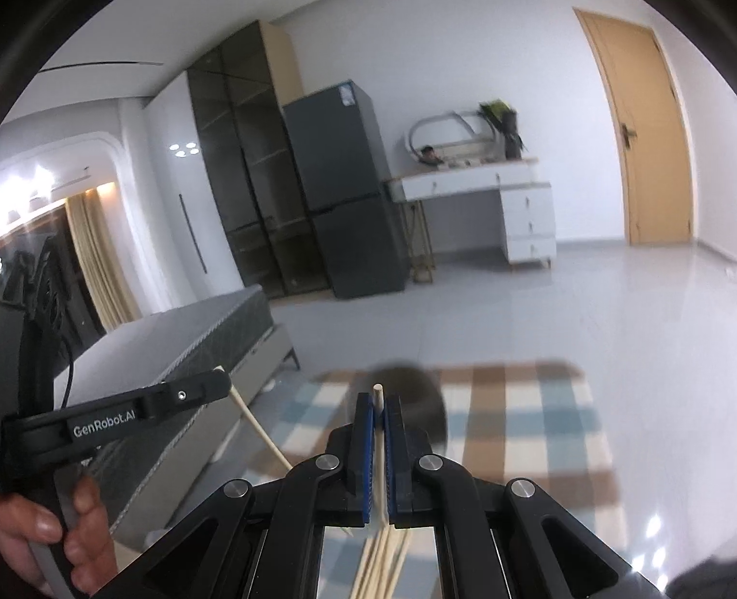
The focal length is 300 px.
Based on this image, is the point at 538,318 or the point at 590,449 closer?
the point at 590,449

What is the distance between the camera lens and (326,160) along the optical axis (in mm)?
1642

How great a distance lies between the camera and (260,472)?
0.42 meters

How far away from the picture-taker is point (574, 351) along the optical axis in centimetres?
94.7

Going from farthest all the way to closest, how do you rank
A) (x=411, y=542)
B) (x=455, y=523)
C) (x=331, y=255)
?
(x=331, y=255) → (x=411, y=542) → (x=455, y=523)

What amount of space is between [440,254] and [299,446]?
202.3 centimetres

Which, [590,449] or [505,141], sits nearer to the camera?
[590,449]

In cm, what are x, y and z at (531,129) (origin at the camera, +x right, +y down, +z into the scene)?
(114.4, -125.9, 165.6)

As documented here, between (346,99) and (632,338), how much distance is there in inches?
74.99

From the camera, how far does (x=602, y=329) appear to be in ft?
3.29

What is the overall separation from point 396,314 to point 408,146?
1.22 m

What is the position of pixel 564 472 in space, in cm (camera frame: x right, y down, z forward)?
(25.8, 22.1, 27.7)

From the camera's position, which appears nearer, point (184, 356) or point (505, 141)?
point (184, 356)

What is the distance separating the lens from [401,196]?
1693 mm

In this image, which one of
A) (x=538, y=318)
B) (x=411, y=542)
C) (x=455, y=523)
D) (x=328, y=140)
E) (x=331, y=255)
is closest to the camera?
(x=455, y=523)

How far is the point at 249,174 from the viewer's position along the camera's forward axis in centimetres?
189.1

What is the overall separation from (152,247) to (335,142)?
1.86 m

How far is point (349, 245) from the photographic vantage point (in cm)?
185.3

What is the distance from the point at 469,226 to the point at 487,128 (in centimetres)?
76.8

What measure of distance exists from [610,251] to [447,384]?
7.177 feet

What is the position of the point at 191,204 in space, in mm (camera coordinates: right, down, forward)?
(-1502, -835, 2127)

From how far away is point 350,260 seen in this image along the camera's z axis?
74.57 inches

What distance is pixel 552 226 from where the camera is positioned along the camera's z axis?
1.53 m
